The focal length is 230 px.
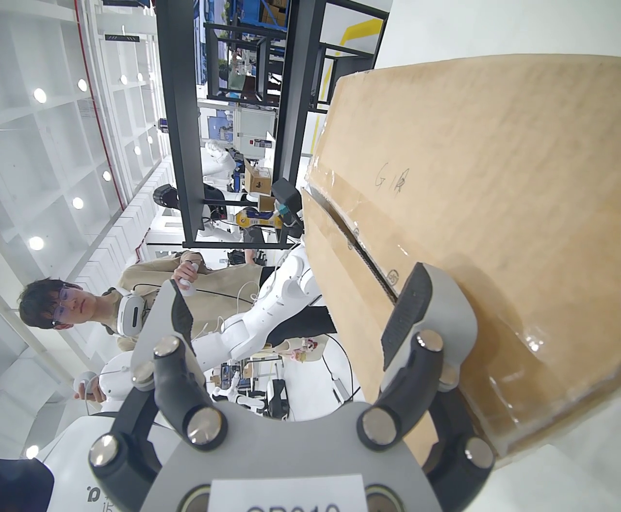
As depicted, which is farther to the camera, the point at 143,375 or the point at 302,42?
the point at 302,42

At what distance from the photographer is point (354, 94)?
0.659ft

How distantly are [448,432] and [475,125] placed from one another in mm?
118

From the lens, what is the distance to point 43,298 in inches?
30.52

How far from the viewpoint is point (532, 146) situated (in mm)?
75

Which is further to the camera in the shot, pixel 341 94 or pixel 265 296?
pixel 265 296

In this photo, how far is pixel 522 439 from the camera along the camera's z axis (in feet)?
0.230

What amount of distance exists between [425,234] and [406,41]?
1.466 feet

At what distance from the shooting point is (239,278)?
984 millimetres

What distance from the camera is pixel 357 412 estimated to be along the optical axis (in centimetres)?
5.9

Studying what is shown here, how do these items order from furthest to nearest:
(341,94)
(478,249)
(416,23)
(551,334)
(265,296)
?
(265,296), (416,23), (341,94), (478,249), (551,334)

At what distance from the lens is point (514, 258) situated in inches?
3.12

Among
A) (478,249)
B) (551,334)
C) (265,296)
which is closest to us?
(551,334)

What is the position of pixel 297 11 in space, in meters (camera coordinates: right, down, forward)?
(-0.020, -0.807, 0.711)

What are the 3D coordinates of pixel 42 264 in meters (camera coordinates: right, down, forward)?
(-4.184, 0.118, 3.526)

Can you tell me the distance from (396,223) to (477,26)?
1.041 ft

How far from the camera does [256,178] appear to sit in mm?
1722

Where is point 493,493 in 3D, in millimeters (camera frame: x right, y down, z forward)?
(216, 268, 238)

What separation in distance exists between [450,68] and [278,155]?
87.2 cm

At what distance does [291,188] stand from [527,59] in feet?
1.096

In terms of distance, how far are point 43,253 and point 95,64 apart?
11.354ft

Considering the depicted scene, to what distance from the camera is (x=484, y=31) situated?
0.777ft

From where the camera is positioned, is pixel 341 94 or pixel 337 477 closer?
pixel 337 477
